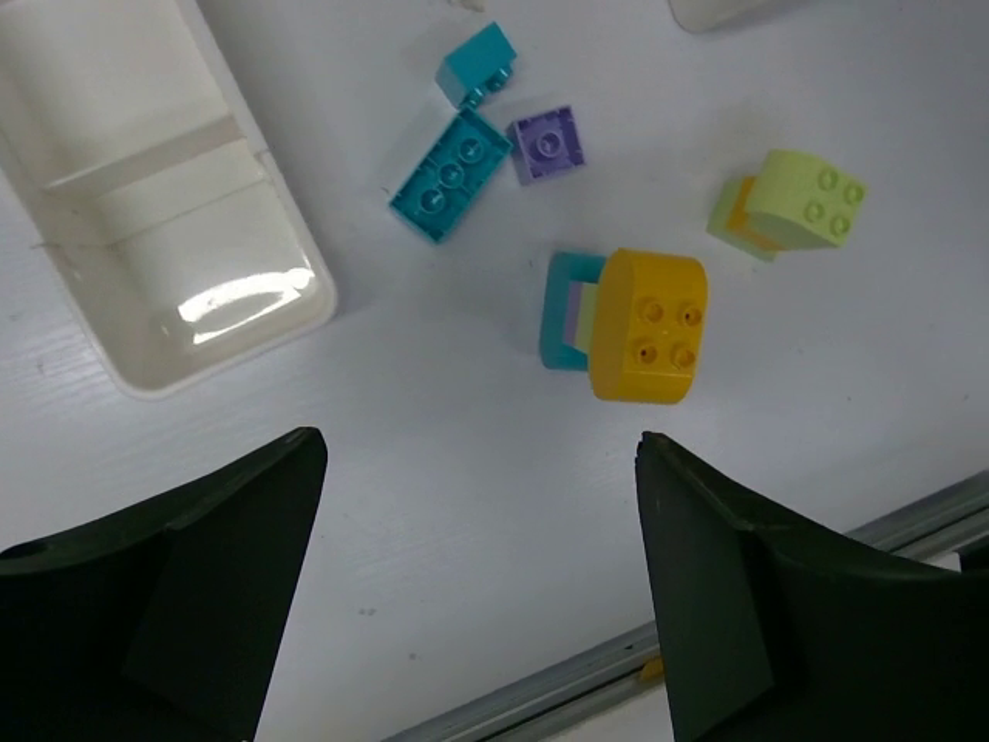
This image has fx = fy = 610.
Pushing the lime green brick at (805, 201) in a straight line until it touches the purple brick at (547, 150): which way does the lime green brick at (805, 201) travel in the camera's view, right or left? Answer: left
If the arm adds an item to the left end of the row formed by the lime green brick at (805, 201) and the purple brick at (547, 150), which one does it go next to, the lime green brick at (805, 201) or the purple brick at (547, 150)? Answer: the purple brick
